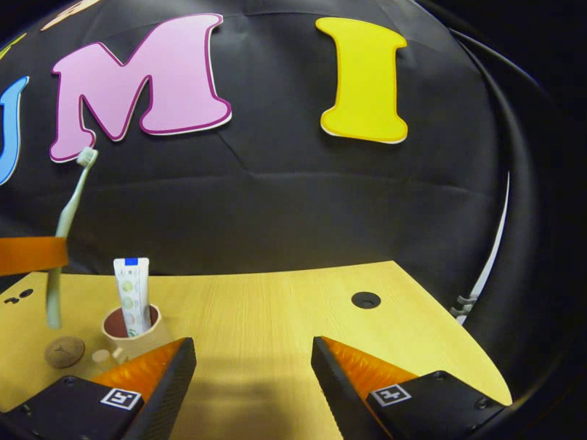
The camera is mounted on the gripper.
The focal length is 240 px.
Query: Can you tell how far point (73, 271) is from the camera? Reply in plain English.
Result: The z-distance from the camera to point (73, 271) is 414 mm.
Query: In this picture, how far from the camera is point (87, 104)? Reply in plain English.
Result: In camera coordinates, point (87, 104) has a depth of 235 mm.
Query: Give the depth of point (217, 96) relative to the camera. Reply in plain English.
Result: Point (217, 96) is at a depth of 310 mm.
Query: Estimate the camera's range to point (217, 237). Reply in plain English.
Result: The z-distance from the camera to point (217, 237) is 431 mm.
Query: is the camera less than 700 mm away from point (422, 111)
True or false?
Result: true
Query: Check which of point (74, 285) and point (91, 97) is farther from the camera. Reply in plain English.
Result: In this photo, of point (74, 285) and point (91, 97), the more distant one is point (74, 285).
Query: Estimate the real-world distance between point (422, 111) and point (217, 237). Reply in plain English.
Result: The distance of point (422, 111) from point (217, 237) is about 513 mm.
